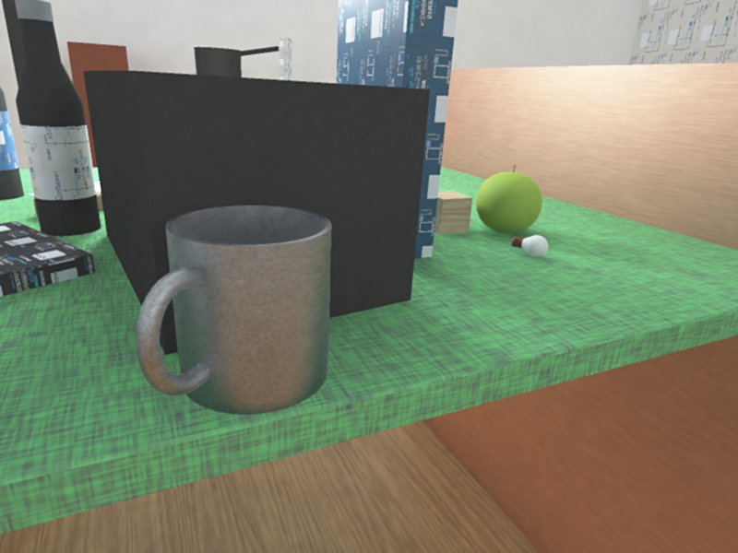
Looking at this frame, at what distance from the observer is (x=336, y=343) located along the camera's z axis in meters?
0.342

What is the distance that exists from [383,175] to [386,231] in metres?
0.045

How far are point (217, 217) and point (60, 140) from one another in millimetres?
321

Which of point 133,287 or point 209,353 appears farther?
point 133,287

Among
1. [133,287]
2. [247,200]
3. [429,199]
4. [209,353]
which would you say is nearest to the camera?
[209,353]

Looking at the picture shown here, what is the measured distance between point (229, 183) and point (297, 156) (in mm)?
49

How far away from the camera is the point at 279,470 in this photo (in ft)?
3.981

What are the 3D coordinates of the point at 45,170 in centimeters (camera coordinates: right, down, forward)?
(-33.7, -11.1, 50.8)

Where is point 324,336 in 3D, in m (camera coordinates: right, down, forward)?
(-0.026, 0.035, 0.282)

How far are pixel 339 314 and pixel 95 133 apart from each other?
314 mm

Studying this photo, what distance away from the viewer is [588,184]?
0.822 m

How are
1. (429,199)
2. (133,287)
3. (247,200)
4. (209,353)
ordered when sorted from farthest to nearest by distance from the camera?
(429,199)
(133,287)
(247,200)
(209,353)

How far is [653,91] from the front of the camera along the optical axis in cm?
70.3

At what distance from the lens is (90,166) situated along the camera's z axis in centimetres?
54.2

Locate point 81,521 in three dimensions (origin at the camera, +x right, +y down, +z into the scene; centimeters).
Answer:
(-61.5, 52.4, 104.6)

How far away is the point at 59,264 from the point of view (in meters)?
0.414

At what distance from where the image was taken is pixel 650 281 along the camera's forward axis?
1.632 feet

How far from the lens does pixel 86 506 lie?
233 mm

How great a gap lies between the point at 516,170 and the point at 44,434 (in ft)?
2.974

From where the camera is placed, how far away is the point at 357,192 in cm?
35.5

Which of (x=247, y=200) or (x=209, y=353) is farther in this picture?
(x=247, y=200)

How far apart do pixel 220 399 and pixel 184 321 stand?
4.6cm

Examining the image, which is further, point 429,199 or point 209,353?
point 429,199
